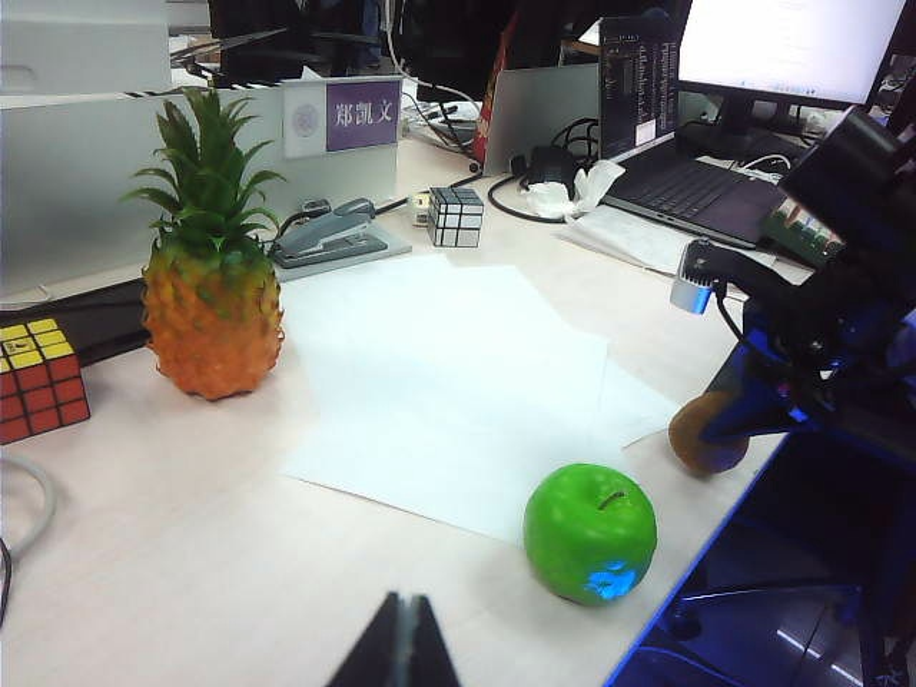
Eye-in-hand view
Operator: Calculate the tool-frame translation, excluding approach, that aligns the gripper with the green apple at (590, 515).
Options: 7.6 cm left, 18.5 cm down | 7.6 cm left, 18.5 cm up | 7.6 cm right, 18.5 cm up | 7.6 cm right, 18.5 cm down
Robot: 7.6 cm right, 18.5 cm down
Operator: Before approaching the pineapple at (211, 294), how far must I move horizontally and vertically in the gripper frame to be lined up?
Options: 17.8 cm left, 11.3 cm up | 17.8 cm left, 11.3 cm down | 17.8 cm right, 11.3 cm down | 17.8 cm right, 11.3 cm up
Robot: 17.8 cm left, 11.3 cm down
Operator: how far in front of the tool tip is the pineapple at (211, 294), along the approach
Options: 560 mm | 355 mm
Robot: 355 mm
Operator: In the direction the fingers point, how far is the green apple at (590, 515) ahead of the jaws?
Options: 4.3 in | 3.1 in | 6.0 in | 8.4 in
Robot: 8.4 in
